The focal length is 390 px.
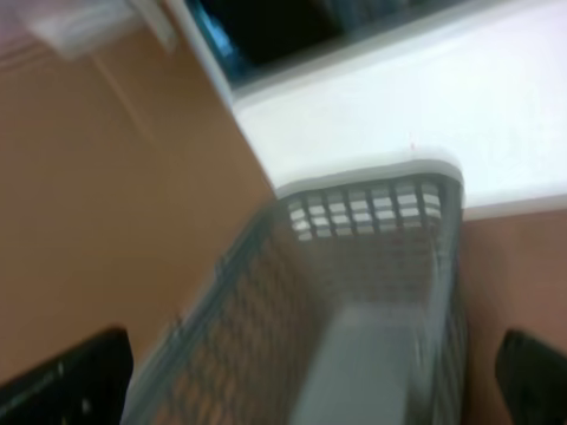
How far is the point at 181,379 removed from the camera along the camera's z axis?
0.428 m

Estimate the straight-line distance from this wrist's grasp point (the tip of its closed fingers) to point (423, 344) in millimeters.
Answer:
221

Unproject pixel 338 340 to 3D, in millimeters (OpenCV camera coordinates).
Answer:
(91, 211, 625)

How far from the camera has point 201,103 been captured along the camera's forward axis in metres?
0.760

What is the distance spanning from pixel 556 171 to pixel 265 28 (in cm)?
60.1

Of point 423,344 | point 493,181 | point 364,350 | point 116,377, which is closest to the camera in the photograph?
point 116,377

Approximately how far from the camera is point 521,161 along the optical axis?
0.666 m

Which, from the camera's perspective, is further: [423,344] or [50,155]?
[50,155]

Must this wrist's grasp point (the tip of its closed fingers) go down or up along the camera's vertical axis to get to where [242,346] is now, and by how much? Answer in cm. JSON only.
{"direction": "down", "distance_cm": 14.2}

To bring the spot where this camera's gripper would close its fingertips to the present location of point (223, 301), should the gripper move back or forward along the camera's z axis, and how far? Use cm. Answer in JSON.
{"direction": "forward", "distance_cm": 40.0}

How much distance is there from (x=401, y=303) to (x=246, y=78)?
550mm

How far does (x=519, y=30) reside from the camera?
1.804ft

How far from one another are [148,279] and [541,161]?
69.9cm

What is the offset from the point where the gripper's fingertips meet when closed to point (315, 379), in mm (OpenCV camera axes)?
(45, 224, 492)

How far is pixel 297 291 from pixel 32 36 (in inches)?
20.07

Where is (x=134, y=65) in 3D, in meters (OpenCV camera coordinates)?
(-0.243, -0.241, 0.644)

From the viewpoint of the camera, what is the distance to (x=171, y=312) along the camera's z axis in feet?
2.070

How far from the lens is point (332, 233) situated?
0.590 meters

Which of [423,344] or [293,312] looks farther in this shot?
[293,312]

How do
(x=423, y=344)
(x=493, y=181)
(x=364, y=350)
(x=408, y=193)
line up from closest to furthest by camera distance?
(x=423, y=344), (x=408, y=193), (x=364, y=350), (x=493, y=181)

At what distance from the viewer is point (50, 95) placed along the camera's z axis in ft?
1.733

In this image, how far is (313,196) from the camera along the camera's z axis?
1.845 ft

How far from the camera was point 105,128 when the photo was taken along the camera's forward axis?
1.928 feet

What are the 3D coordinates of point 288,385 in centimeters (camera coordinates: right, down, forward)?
(0.9, 25.4, 56.1)

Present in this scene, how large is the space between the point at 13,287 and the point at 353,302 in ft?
1.576

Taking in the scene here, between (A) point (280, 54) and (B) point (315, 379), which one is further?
(A) point (280, 54)

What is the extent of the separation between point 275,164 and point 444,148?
0.367 metres
